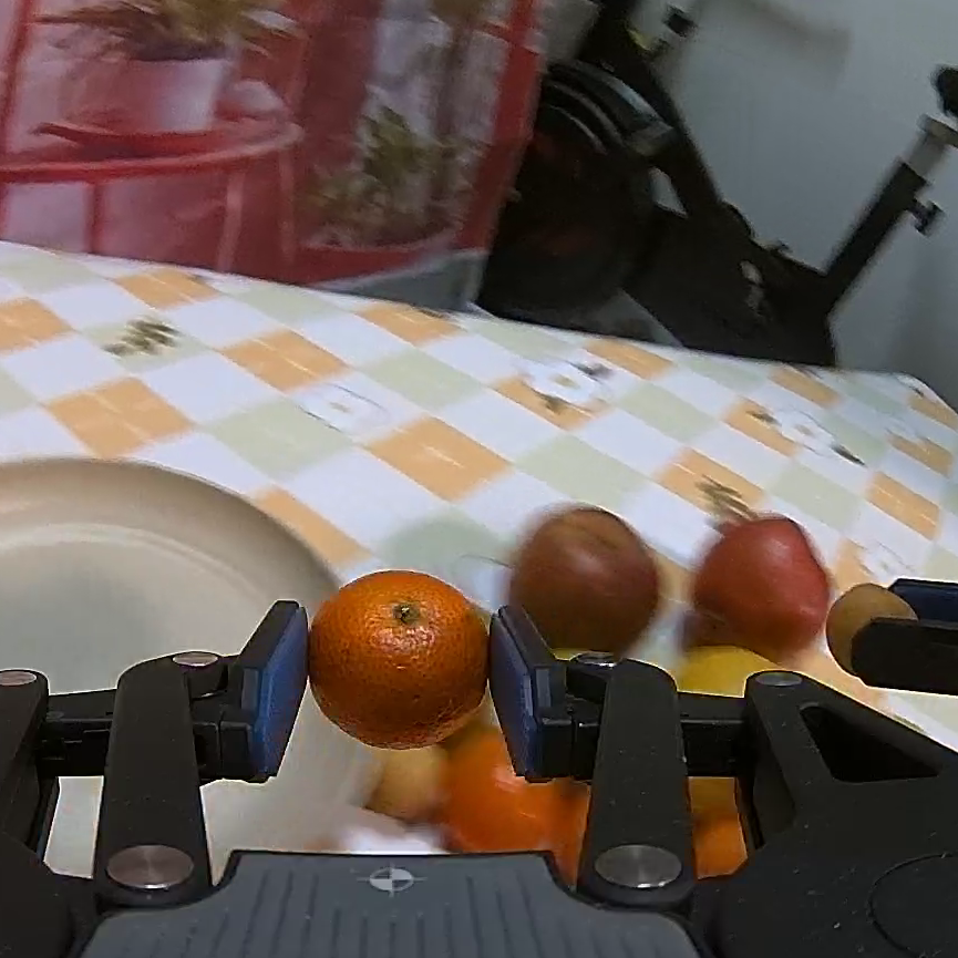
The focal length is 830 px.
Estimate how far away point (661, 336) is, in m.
1.481
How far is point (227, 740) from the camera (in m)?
0.101
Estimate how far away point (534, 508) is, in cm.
39.6
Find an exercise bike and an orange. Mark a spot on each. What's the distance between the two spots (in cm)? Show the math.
Exercise bike: pixel (585, 236), depth ≈ 146.0 cm
Orange: pixel (400, 646), depth ≈ 14.7 cm
Gap in the image plane ≈ 52.1 cm
Depth gap = 146.0 - 14.7 = 131.3 cm
Straight-line distance = sqrt(gap in the image plane^2 + depth gap^2) = sqrt(52.1^2 + 131.3^2) = 141.3 cm
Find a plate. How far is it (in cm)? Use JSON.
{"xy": [74, 570], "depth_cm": 29.1}
